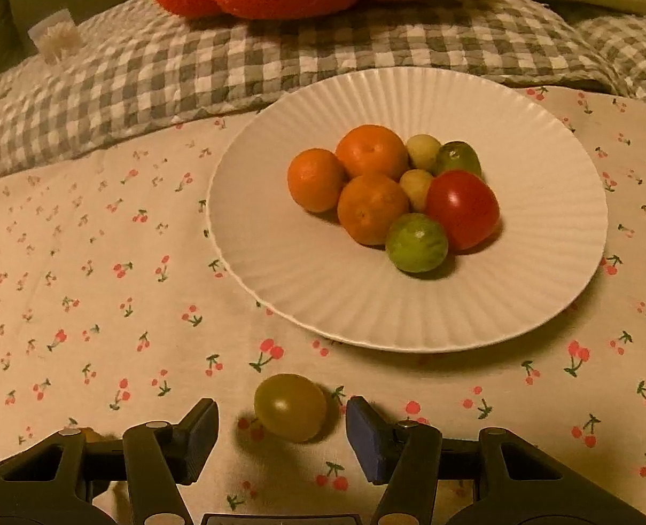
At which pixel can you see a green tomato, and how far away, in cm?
(290, 405), 15.4 cm

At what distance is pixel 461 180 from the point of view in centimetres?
18.4

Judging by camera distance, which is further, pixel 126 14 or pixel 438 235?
pixel 126 14

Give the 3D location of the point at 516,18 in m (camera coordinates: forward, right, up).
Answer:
(0.302, 0.192, 0.241)

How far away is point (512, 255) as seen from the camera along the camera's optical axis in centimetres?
18.1

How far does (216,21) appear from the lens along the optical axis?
0.343m

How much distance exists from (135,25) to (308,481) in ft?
1.810

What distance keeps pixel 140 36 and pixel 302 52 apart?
204 mm

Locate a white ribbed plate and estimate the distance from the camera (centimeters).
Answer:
(297, 290), 17.4 centimeters

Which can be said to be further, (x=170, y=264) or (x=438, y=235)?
(x=170, y=264)

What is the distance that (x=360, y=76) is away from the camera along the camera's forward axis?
0.871 ft

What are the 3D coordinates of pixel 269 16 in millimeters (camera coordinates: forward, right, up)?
(291, -40, 211)

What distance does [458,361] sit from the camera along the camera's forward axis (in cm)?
17.1

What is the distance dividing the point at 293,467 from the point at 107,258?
0.651 ft

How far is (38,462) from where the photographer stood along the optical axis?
6.1 cm

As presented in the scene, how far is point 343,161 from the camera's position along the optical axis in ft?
0.725

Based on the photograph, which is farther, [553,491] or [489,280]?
[489,280]

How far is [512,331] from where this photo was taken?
137 mm

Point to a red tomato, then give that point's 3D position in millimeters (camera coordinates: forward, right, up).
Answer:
(463, 208), at (180, 66, 26)

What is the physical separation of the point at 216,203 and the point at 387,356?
11.7 centimetres
